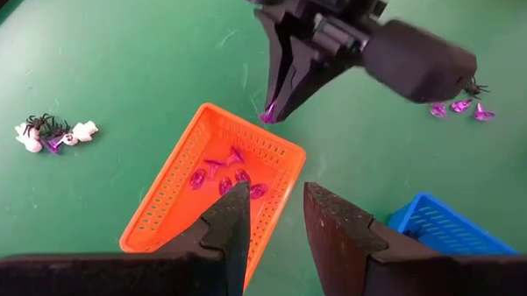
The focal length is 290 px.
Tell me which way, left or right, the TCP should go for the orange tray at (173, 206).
The answer is left.

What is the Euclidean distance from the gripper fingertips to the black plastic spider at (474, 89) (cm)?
Estimated at 38.2 cm.

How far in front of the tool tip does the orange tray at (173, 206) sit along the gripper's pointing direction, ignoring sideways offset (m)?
It's 0.162 m.

